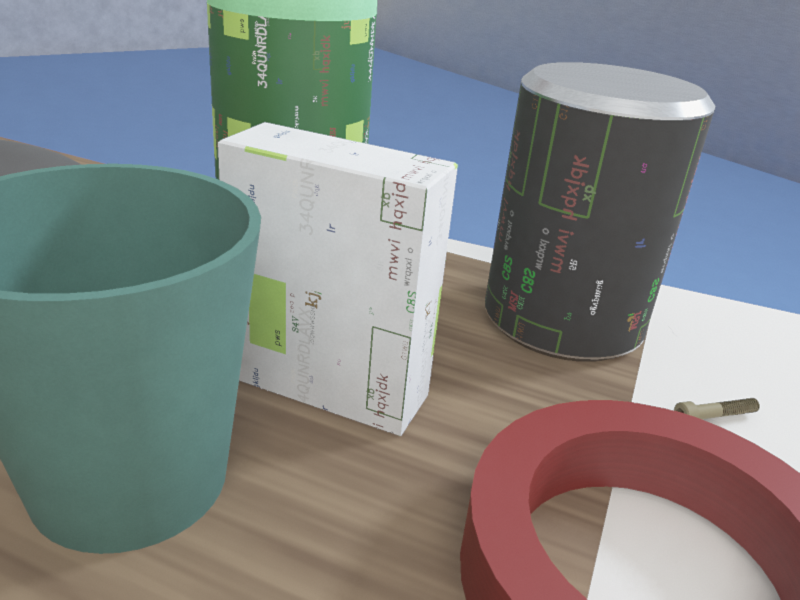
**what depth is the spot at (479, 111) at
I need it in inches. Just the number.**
123.0

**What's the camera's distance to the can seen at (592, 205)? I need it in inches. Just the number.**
10.2

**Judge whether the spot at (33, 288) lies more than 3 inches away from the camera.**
Yes

